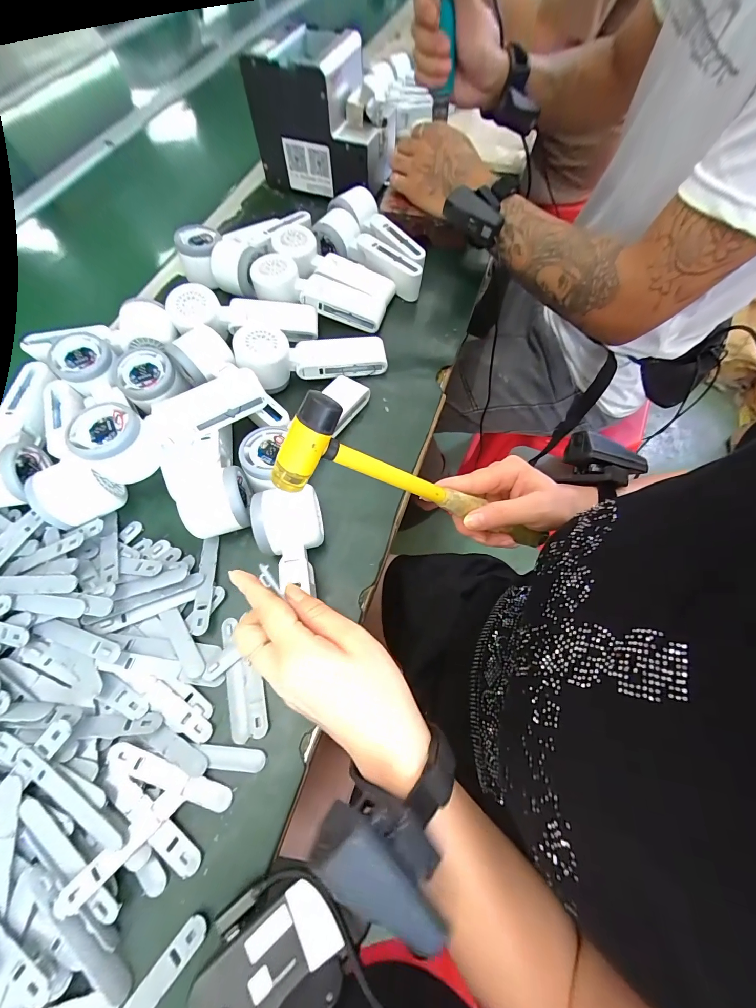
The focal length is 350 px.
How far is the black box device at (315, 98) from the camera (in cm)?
53.3
